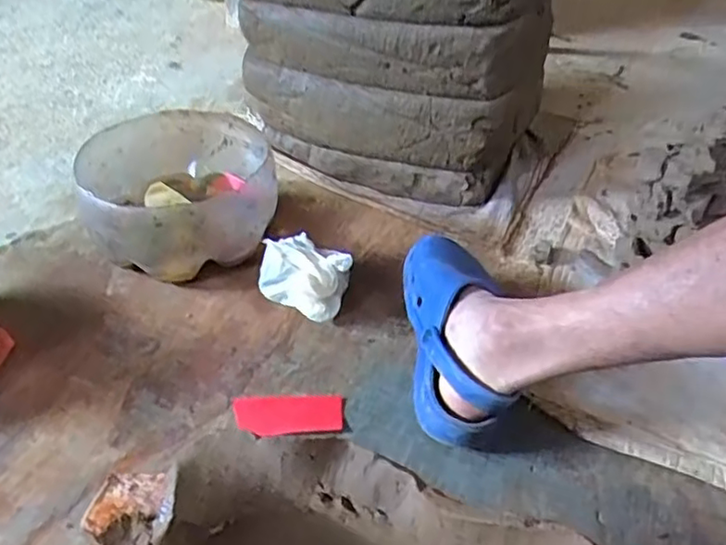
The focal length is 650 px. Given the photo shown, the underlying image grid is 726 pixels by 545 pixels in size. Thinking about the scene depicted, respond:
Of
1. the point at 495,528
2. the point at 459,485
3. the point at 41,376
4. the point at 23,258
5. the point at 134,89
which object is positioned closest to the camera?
the point at 495,528

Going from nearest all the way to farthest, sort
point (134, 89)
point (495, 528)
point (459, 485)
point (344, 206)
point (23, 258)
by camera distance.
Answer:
point (495, 528) → point (459, 485) → point (23, 258) → point (344, 206) → point (134, 89)

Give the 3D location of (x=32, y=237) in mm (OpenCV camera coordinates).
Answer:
(-451, -47, 884)

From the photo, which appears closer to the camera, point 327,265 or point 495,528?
point 495,528

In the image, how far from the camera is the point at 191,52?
141.8cm

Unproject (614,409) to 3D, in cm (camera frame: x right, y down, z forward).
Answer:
(26.1, 14.2, 67.3)

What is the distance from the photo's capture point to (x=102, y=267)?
84.6 centimetres

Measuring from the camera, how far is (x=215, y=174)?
970mm

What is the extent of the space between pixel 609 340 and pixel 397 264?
37.8cm

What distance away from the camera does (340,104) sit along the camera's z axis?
91.0 centimetres

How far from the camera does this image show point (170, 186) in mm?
954

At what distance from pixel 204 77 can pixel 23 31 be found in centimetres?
46.3

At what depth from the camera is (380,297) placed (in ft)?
2.601

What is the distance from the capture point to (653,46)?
5.020ft

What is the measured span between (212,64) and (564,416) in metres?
1.050

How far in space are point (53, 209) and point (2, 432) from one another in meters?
0.377

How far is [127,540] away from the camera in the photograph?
1.350 feet

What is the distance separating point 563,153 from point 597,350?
0.596 m

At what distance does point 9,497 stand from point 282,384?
275mm

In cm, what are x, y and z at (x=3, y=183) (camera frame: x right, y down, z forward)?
(-55.0, -13.5, 99.1)

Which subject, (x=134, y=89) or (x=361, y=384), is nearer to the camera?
(x=361, y=384)

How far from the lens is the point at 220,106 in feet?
4.133

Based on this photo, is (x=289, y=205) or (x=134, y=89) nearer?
(x=289, y=205)
